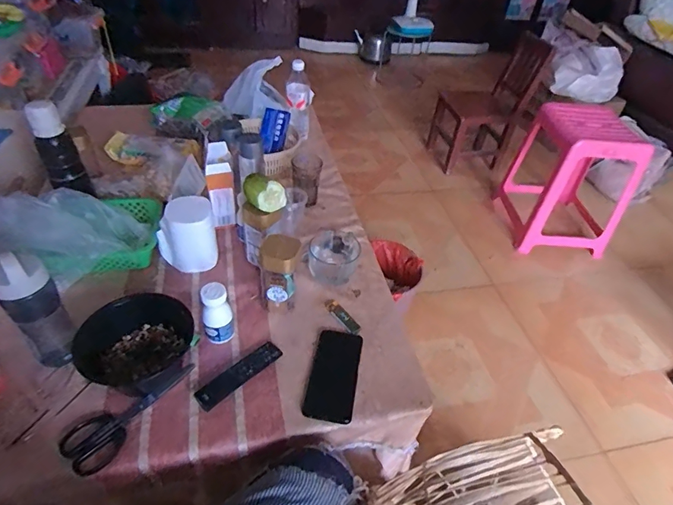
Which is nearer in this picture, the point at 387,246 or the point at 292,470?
the point at 292,470

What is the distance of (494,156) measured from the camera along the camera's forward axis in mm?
2011

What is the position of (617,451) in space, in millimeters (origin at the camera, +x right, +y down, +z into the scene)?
(701, 497, 1056)

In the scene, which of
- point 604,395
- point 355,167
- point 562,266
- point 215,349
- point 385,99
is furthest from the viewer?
point 385,99

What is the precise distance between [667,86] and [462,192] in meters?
1.019

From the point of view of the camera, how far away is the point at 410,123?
95.25 inches

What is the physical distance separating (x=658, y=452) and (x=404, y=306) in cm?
72.7

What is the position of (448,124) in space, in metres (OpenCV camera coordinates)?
(0.560, -0.639, 2.109)

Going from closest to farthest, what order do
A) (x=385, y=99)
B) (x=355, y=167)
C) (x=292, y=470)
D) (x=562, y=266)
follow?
(x=292, y=470) → (x=562, y=266) → (x=355, y=167) → (x=385, y=99)

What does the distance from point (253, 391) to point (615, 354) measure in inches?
47.13

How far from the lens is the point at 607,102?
6.742ft

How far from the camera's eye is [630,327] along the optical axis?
1.388 meters

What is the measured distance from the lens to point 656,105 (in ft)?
6.297

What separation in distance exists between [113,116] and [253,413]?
3.352ft

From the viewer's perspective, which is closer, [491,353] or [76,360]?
[76,360]

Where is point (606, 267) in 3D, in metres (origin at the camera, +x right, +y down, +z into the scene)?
(0.997, 0.054, 1.559)

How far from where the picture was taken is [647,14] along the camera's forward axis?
204.8cm

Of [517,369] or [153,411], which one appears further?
[517,369]

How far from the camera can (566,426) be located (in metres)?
1.117

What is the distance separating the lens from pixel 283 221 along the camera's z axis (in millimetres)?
941

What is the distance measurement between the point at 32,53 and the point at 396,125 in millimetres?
1701

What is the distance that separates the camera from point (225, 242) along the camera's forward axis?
917 millimetres

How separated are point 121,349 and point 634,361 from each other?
141.7 cm
